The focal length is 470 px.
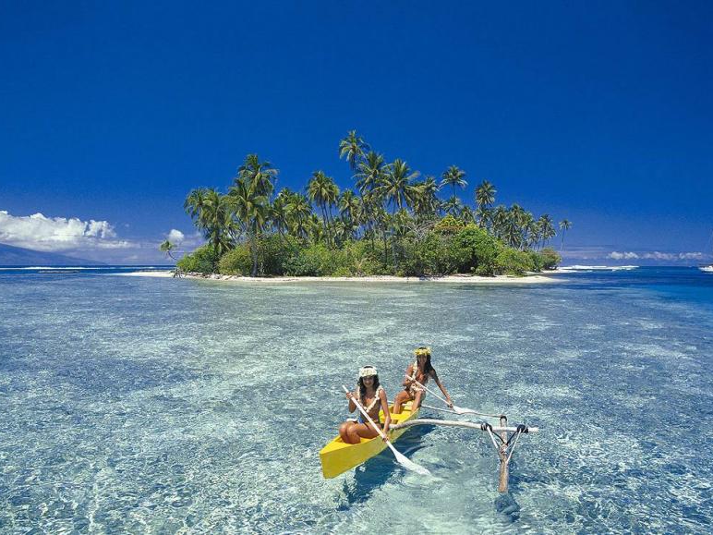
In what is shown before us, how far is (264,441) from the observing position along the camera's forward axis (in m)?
8.81

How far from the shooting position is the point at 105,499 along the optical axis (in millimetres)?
6650

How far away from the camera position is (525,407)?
10.9 metres

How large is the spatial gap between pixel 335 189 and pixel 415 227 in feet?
61.9

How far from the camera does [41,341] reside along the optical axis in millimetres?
19353

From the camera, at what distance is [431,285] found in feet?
184

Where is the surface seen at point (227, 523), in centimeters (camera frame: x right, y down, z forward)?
(-167, 331, 607)

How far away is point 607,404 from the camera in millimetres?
11150

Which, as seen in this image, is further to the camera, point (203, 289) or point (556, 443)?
point (203, 289)

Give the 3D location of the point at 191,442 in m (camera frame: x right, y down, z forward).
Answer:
(-3.08, 3.27, 8.78)

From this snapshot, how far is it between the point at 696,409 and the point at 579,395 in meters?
2.48

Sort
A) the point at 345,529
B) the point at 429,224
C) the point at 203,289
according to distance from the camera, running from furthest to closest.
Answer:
the point at 429,224 > the point at 203,289 > the point at 345,529

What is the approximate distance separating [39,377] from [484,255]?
61.6m

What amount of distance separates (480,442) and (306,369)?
276 inches

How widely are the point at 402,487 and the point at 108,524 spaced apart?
4012 millimetres

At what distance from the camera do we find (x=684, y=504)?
6570mm

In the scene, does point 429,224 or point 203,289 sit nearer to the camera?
point 203,289

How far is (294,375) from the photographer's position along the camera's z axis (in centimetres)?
1382

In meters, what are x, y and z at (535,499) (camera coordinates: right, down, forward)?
(2.57, 3.33, 6.69)

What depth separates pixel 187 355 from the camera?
16.7 metres

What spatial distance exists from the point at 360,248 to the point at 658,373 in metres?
57.9

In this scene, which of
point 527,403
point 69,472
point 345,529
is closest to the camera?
point 345,529
